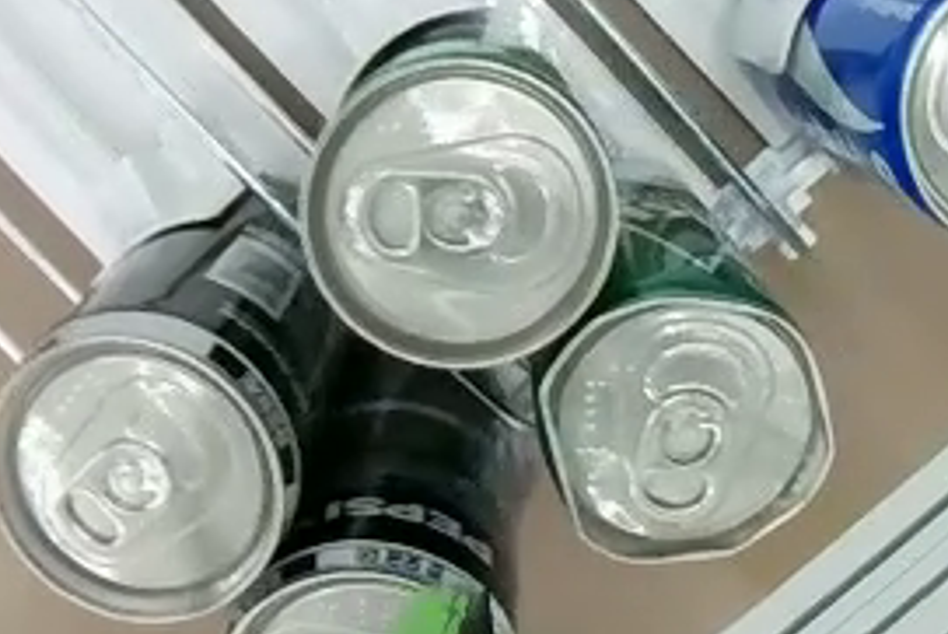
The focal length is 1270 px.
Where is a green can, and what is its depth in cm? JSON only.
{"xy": [687, 411], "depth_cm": 21.3}
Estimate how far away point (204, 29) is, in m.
0.32
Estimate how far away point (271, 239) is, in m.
0.27
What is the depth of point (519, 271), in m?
0.20
